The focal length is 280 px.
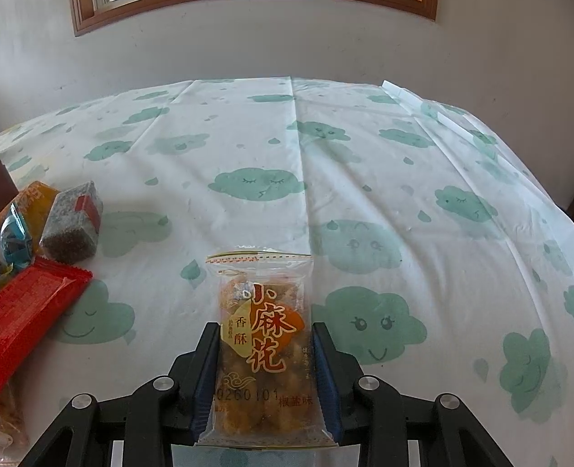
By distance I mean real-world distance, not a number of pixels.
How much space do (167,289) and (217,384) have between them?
69 mm

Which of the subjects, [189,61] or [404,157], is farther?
[189,61]

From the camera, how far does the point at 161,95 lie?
1.328 ft

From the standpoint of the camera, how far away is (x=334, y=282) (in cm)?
15.2

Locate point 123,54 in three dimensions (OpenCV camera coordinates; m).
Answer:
(-0.690, -0.819, 0.892)

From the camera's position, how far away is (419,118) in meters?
0.353

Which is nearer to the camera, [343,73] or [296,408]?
[296,408]

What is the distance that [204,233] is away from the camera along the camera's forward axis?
0.173 meters

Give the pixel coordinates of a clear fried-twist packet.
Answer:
[262,336]

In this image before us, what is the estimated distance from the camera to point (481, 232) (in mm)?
191

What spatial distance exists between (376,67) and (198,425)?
3.964ft

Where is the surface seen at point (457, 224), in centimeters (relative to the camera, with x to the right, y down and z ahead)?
(13.7, -1.0, 19.4)

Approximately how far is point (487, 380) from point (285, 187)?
0.188 m

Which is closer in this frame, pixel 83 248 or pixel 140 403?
pixel 140 403

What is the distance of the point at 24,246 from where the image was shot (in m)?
0.128

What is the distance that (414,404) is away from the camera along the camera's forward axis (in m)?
0.068

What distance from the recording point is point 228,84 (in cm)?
42.6

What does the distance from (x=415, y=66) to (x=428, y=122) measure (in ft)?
2.755
